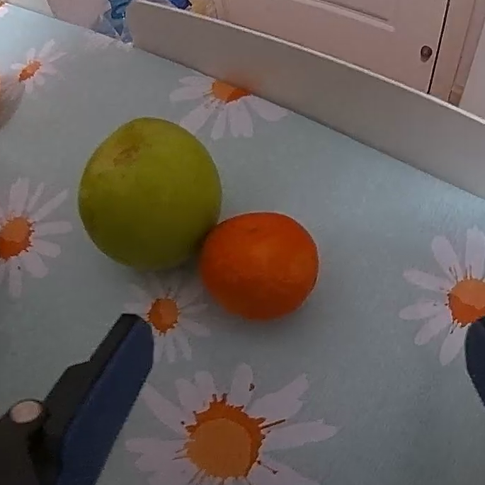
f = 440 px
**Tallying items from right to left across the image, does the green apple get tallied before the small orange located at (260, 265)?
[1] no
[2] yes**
1

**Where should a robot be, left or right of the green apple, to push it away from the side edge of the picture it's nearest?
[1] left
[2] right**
1

